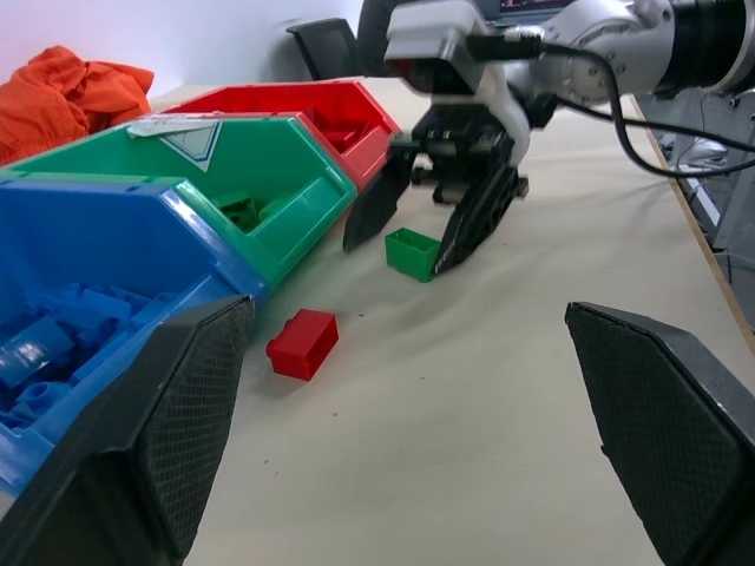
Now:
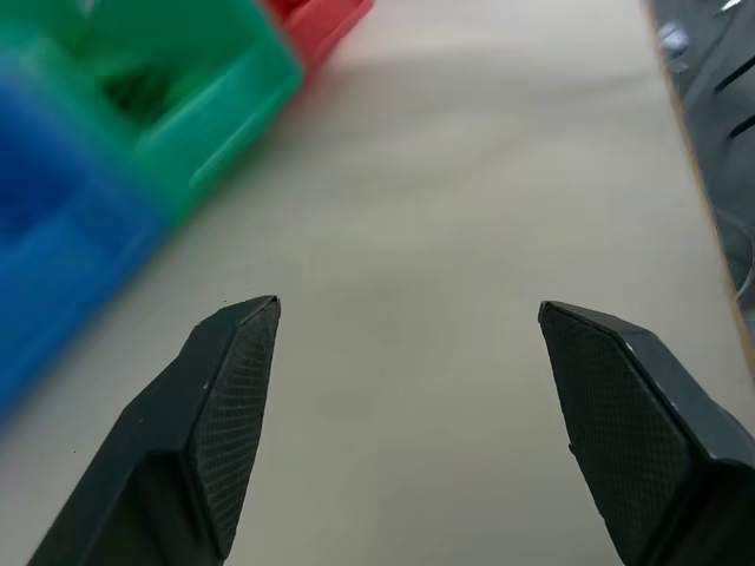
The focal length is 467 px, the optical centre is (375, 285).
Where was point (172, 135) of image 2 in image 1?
[267, 229]
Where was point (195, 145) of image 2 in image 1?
[282, 236]
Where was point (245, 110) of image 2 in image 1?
[317, 214]
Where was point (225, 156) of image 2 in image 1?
[303, 244]
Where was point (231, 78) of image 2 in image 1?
[307, 193]
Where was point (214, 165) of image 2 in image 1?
[295, 250]
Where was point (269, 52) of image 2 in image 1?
[333, 176]
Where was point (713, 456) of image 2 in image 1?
on the gripper
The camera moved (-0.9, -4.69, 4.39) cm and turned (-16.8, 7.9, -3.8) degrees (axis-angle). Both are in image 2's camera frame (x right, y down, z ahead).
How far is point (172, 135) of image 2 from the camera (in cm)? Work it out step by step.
In image 1: (267, 229)
Lens distortion: small
Corrected for the turn = (267, 229) rotated by (16.8, -7.9, 3.8) degrees = (192, 64)
Shift in y = 64 - 135 = -71 px
Pixels from centre = 64 - 285 = -221 px
Depth = (focal length * move down - pixels from centre * move ahead) / shift = (467 * (-4.69) - (-221) * 4.39) / (-71) = (-2190.23 - (-970.19)) / (-71) = -1220.04 / (-71) = 17.2 cm
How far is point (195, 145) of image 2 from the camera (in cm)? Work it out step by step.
In image 1: (282, 236)
Lens distortion: small
Corrected for the turn = (282, 236) rotated by (16.8, -7.9, 3.8) degrees = (210, 74)
Shift in y = 74 - 145 = -71 px
Pixels from centre = 74 - 285 = -211 px
Depth = (focal length * move down - pixels from centre * move ahead) / shift = (467 * (-4.69) - (-211) * 4.39) / (-71) = (-2190.23 - (-926.29)) / (-71) = -1263.94 / (-71) = 17.8 cm
